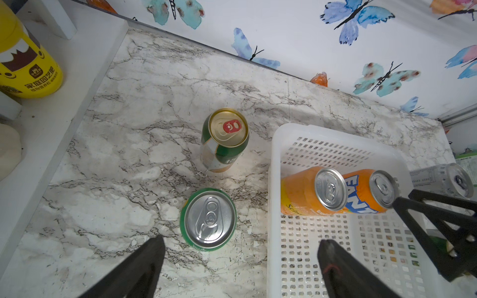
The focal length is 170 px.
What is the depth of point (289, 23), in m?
0.354
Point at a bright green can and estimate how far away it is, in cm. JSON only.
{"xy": [209, 211], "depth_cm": 17.9}
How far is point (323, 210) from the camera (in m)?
0.214
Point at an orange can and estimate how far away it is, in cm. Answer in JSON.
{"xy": [313, 189], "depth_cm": 21.4}
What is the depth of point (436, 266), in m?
0.170
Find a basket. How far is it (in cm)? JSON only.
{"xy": [376, 238], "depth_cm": 30.3}
